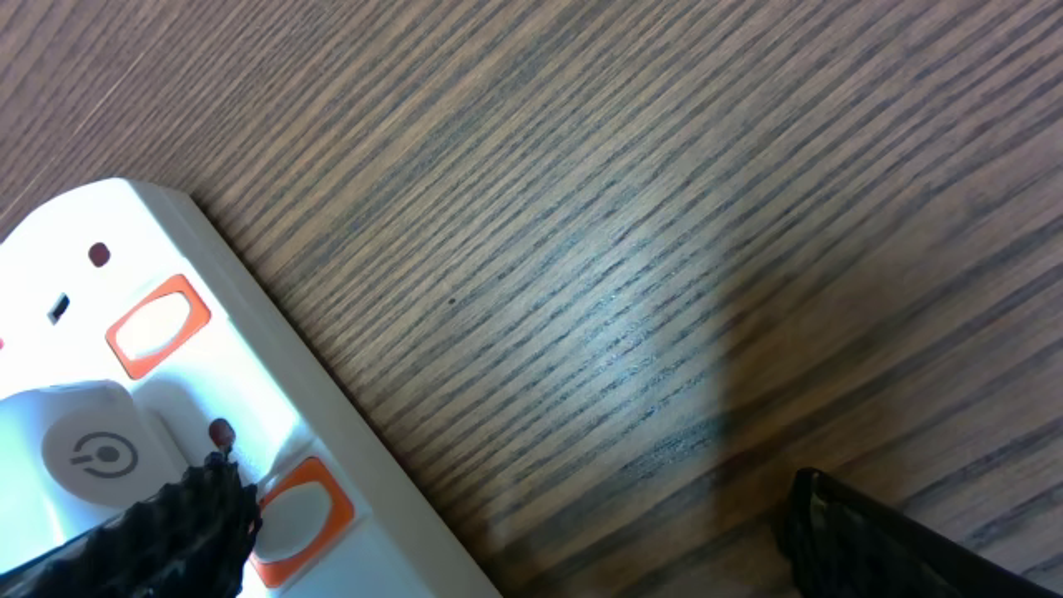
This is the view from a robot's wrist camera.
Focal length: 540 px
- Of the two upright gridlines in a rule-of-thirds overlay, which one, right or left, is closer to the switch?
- Left.
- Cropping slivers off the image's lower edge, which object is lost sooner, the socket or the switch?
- The switch.
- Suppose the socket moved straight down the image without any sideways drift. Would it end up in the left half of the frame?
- Yes.
